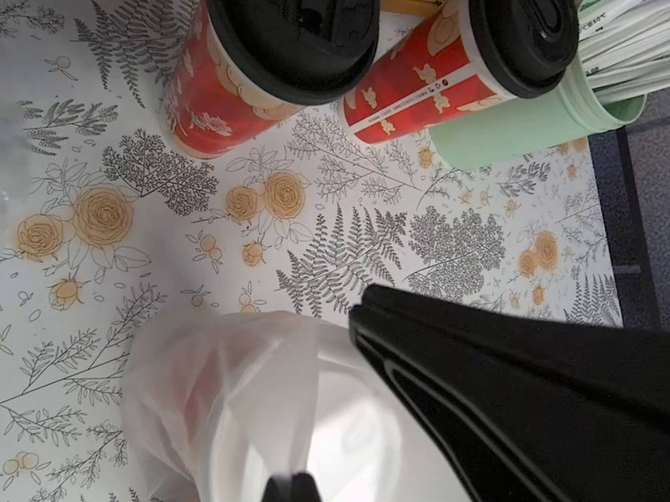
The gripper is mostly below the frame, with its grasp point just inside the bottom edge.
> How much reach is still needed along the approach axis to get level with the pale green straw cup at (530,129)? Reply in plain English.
Still 33.0 cm.
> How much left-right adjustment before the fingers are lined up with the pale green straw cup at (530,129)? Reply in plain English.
21.8 cm to the right or so.
